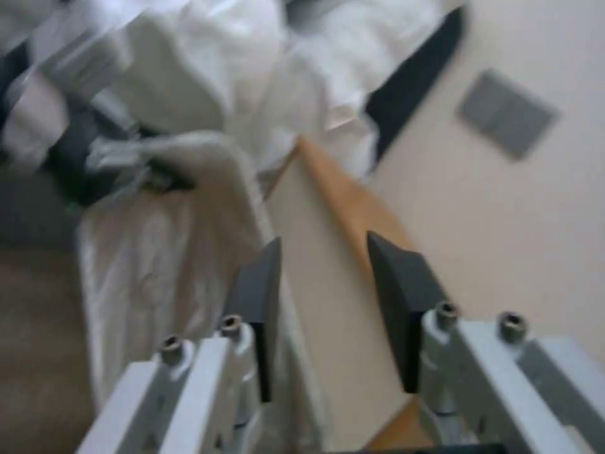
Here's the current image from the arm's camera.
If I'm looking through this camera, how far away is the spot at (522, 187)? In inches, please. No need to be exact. 23 in
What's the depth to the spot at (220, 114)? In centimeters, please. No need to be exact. 46 cm
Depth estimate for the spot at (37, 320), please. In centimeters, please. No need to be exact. 52 cm
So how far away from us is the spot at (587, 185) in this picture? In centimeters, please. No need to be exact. 52 cm
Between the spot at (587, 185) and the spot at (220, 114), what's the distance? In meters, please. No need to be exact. 0.62 m
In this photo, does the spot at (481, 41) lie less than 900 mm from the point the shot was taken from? yes
